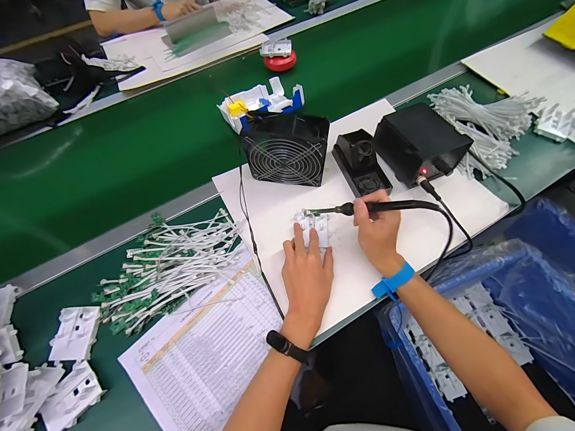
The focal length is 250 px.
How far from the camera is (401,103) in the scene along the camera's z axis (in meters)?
0.633

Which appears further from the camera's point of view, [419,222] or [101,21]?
[101,21]

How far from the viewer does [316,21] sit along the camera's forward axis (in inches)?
32.68

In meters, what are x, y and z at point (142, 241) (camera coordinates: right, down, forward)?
(-0.282, 0.050, 0.479)

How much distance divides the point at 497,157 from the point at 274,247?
498 millimetres

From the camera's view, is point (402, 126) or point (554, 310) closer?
point (402, 126)

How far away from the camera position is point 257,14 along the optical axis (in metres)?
0.818

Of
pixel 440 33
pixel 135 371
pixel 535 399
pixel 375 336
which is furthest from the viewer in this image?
pixel 440 33

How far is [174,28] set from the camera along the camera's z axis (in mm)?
756

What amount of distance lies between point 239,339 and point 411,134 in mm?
478

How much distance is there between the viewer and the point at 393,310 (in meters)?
0.565

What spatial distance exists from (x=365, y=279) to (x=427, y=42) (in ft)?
4.701

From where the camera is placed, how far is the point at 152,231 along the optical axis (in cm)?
48.8

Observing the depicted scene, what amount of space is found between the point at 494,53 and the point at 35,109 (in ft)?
3.993

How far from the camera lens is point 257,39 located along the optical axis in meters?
0.760

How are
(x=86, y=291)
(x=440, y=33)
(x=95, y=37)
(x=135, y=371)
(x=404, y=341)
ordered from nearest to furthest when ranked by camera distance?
(x=135, y=371) < (x=86, y=291) < (x=404, y=341) < (x=95, y=37) < (x=440, y=33)

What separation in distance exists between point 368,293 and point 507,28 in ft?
5.176

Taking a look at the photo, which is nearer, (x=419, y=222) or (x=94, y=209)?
(x=419, y=222)

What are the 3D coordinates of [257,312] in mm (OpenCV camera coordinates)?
(-52, 167, 423)

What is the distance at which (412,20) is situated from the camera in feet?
4.036

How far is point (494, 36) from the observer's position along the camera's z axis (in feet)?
4.057

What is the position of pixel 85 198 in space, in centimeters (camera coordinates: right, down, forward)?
(-70.8, -5.9, 86.5)

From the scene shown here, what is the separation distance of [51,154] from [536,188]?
1.246 metres
